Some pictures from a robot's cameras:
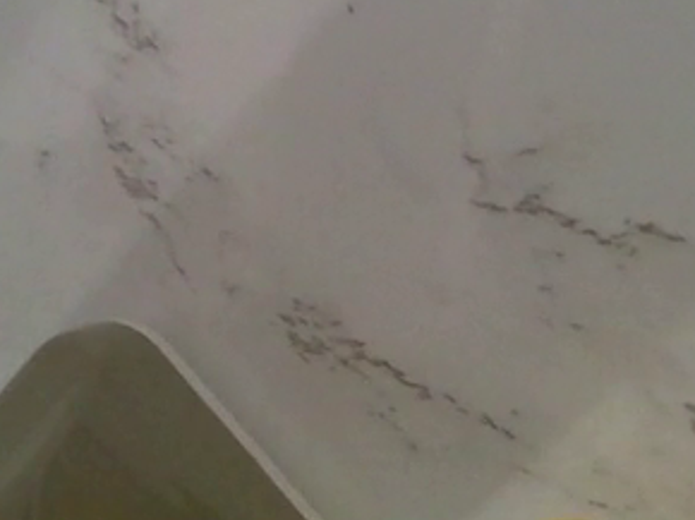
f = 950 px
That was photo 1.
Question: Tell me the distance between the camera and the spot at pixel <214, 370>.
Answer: Approx. 12.1cm

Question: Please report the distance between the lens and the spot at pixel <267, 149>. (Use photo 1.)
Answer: Approx. 11.6cm

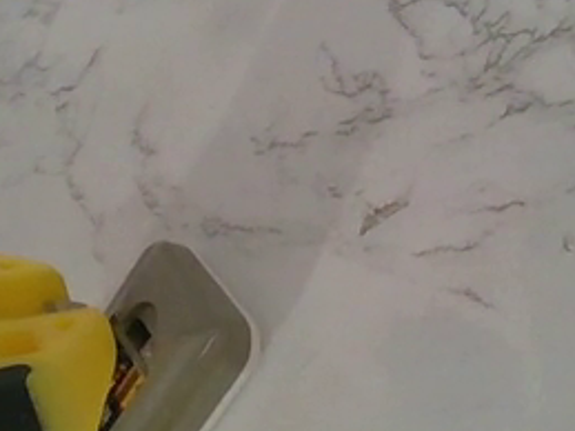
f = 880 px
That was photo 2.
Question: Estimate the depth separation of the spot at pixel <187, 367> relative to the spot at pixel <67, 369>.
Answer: Approx. 3.3cm

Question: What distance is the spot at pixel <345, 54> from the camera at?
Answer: Approx. 23.9cm

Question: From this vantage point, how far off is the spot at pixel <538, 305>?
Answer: Approx. 18.5cm

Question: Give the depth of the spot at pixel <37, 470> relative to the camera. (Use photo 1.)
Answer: Approx. 10.6cm

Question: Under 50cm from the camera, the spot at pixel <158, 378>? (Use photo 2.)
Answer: Yes

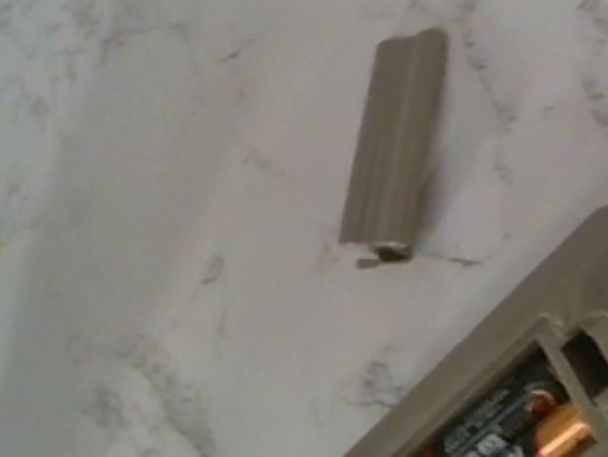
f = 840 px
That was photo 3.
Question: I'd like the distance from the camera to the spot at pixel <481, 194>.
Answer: Approx. 18.6cm

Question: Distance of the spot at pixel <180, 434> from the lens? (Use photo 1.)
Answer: Approx. 10.5cm

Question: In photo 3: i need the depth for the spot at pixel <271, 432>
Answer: Approx. 23.7cm

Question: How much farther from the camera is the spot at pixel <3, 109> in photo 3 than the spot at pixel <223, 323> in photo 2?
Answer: 24.3cm

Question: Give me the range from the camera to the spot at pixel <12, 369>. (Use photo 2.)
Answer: Approx. 17.8cm

